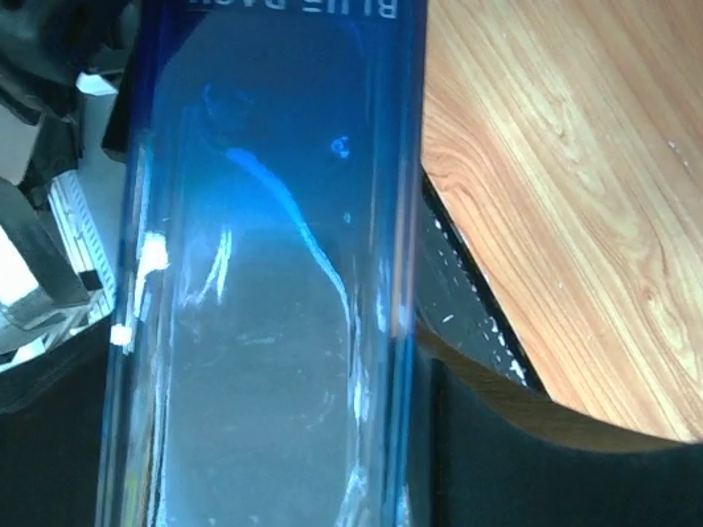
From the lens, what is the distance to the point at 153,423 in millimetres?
92

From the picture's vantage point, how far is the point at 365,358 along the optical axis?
0.10 metres

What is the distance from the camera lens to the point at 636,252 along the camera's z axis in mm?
290

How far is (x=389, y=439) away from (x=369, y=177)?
0.145 ft

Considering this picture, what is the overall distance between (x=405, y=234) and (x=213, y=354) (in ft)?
0.13

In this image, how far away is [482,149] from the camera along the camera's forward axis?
333mm

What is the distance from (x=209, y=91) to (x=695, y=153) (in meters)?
0.24

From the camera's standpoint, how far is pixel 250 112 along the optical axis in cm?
9.8

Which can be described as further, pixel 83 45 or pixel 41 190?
pixel 41 190

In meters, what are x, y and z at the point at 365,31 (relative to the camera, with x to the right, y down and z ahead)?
(0.002, -0.041, 0.100)

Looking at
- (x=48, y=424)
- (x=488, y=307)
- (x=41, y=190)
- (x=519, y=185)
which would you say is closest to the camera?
(x=48, y=424)

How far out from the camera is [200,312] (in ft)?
0.31

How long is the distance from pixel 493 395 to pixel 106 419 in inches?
2.47

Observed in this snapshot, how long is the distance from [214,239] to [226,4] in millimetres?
42

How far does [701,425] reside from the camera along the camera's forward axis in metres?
0.29

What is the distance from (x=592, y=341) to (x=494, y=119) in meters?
0.13

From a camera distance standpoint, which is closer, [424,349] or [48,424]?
[48,424]

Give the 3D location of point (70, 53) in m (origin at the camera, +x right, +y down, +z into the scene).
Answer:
(-0.046, -0.034, 0.087)

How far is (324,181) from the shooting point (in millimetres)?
99

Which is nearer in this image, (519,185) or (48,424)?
(48,424)

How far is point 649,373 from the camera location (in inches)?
11.73

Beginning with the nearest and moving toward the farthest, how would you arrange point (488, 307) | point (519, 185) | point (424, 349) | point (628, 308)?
point (424, 349) < point (628, 308) < point (519, 185) < point (488, 307)

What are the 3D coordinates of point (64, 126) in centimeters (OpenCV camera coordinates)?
(-36.9, -17.6, 68.3)
